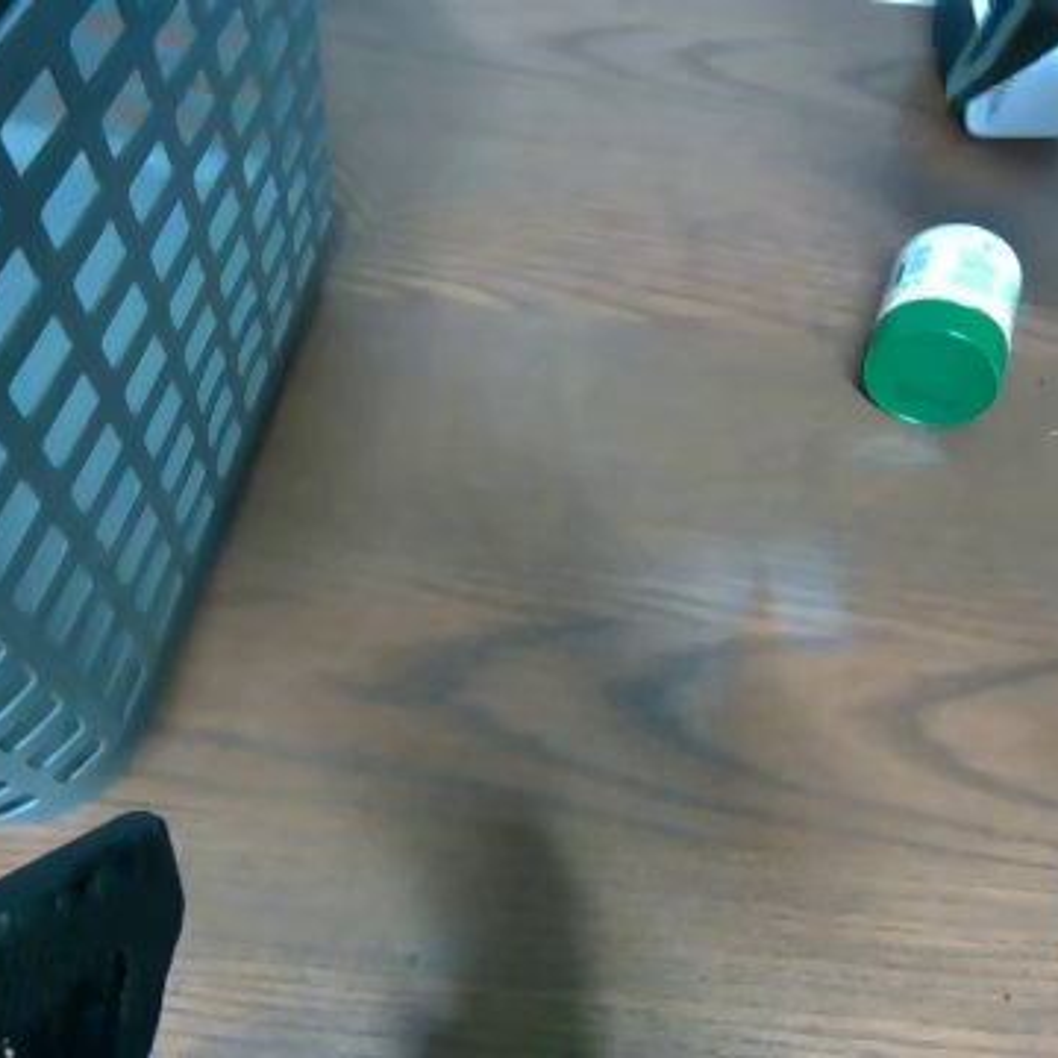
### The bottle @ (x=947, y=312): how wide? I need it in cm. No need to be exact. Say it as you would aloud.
Six centimetres

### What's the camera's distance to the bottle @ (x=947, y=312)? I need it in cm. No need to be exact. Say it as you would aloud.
Forty-five centimetres

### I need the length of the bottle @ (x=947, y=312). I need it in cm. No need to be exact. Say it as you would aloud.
Ten centimetres

